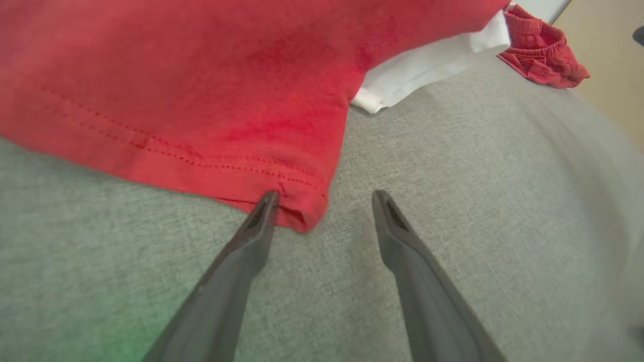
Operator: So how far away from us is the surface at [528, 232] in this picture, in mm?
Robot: 139
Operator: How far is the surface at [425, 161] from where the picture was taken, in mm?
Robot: 143
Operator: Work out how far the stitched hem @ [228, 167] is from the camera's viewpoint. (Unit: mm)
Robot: 98
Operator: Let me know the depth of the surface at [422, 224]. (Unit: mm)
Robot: 118
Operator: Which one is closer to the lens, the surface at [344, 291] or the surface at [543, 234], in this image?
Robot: surface at [344, 291]
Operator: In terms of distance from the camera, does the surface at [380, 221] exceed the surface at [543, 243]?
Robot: no
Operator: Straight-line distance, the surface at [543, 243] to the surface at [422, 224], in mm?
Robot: 85
